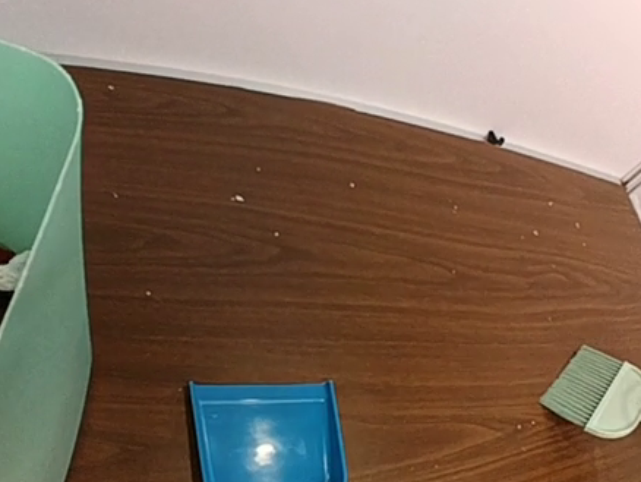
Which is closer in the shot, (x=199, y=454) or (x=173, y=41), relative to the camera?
(x=199, y=454)

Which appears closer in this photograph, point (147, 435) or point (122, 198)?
point (147, 435)

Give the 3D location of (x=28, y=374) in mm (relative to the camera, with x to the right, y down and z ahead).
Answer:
(-110, 47, 159)

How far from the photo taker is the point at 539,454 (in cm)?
45.8

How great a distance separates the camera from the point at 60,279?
18.1cm

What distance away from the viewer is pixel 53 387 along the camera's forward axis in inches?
8.05

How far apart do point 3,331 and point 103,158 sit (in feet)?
1.289

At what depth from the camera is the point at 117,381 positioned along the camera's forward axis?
1.211ft

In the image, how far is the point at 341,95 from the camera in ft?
2.202

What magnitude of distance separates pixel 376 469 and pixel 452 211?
0.340 m

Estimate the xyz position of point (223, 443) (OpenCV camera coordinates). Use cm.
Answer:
(-8.1, 16.1, 37.0)

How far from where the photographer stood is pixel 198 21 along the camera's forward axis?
1.781 feet

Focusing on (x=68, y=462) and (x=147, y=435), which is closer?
(x=68, y=462)

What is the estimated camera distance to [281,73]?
626 mm

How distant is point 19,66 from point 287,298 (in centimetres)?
32.4

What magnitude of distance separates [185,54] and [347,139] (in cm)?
23.5

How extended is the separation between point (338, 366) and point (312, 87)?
0.388 m

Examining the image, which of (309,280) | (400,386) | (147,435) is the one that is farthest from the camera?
(309,280)

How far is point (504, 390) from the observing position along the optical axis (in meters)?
0.489

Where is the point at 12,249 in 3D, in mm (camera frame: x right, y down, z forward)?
(-216, 3, 301)

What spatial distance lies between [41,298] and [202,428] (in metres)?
0.245

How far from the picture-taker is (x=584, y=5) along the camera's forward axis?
1.783 ft

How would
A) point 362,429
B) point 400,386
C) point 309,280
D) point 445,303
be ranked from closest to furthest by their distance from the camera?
point 362,429 < point 400,386 < point 309,280 < point 445,303
